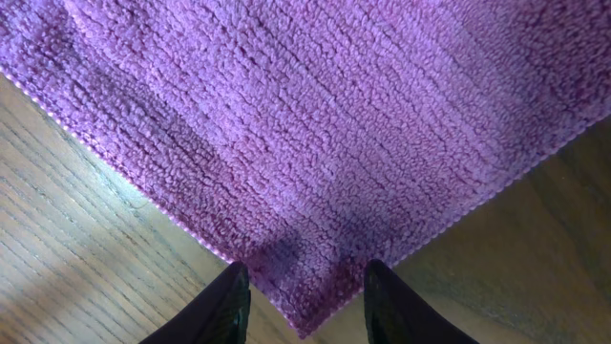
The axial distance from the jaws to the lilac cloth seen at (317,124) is 1.6 cm.
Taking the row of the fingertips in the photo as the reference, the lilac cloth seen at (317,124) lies above it.
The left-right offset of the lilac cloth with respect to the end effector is 0.4 cm to the right.
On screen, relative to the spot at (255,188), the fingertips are lower.
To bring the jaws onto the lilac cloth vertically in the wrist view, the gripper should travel 4.6 cm up.
